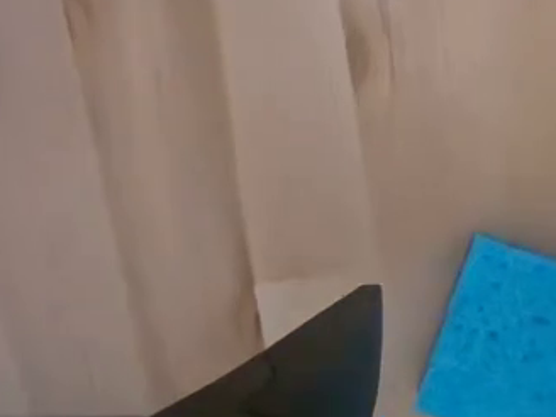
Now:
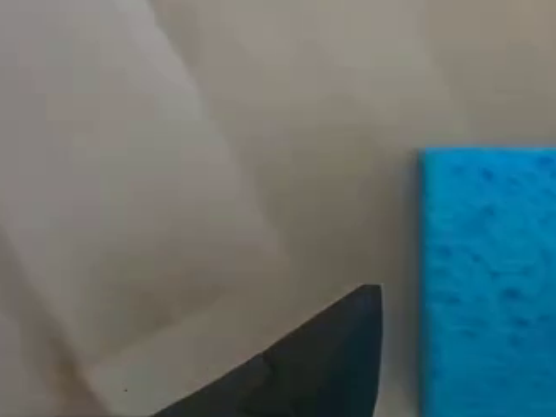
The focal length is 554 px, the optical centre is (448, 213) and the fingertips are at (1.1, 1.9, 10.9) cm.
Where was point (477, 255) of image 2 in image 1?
[481, 307]
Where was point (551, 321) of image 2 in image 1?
[511, 361]
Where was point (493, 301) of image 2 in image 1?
[481, 336]
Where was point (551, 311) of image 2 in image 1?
[514, 355]
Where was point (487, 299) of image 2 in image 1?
[478, 333]
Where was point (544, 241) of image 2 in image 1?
[523, 315]
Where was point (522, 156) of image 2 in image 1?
[527, 262]
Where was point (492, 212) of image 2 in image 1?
[498, 287]
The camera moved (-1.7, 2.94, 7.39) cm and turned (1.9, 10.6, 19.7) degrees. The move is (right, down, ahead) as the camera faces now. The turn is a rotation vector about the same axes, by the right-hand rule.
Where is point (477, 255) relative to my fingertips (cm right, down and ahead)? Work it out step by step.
Same point in image 1: (481, 307)
Lens distortion: small
Corrected for the turn = (481, 307) rotated by (-1.9, -10.6, -19.7) degrees = (413, 327)
Disparity in y = 327 - 255 = 72 px
Pixels from centre = 327 - 213 = 114 px
Depth = (focal length * move down - pixels from centre * move ahead) / disparity = (554 * 2.94 - 114 * 7.39) / 72 = (1628.76 - 842.46) / 72 = 786.3 / 72 = 10.9 cm
Right of the camera = (x - centre x) * depth / focal length = (477 - 448) * 10.9 / 554 = 0.6 cm
Down from the camera = (y - centre y) * depth / focal length = (255 - 213) * 10.9 / 554 = 0.8 cm
From the fingertips = (right, down, depth) - fingertips = (0.6, 0.8, 10.9) - (1.1, 1.9, 10.9) = (-0.5, -1.1, 0.0) cm
Between the fingers? yes
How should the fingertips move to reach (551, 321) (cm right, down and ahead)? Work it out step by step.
Same point in image 1: (511, 361)
Lens distortion: small
Corrected for the turn = (511, 361) rotated by (-1.9, -10.6, -19.7) degrees = (459, 366)
Disparity in x = 459 - 551 = -92 px
Pixels from centre = 459 - 448 = 11 px
Depth = (focal length * move right - pixels from centre * move ahead) / disparity = (554 * (-1.7) - 11 * 7.39) / (-92) = (-941.8 - 81.29) / (-92) = -1023.09 / (-92) = 11.1 cm
Right of the camera = (x - centre x) * depth / focal length = (551 - 448) * 11.1 / 554 = 2.1 cm
Down from the camera = (y - centre y) * depth / focal length = (321 - 213) * 11.1 / 554 = 2.2 cm
From the fingertips = (right, down, depth) - fingertips = (2.1, 2.2, 11.1) - (1.1, 1.9, 10.9) = (1.0, 0.3, 0.2) cm
Between the fingers? yes
